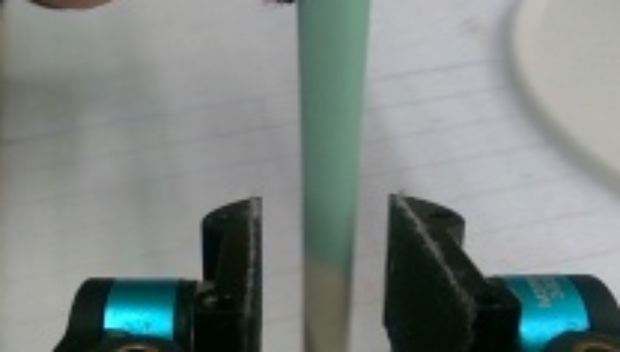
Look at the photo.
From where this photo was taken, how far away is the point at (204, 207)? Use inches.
10.5 inches

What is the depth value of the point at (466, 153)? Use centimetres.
29.0 centimetres

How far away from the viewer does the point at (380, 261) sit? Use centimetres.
25.0 centimetres

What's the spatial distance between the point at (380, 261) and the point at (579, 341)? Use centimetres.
18.0 centimetres

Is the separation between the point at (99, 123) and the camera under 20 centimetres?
no

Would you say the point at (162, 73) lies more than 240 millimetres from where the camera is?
yes

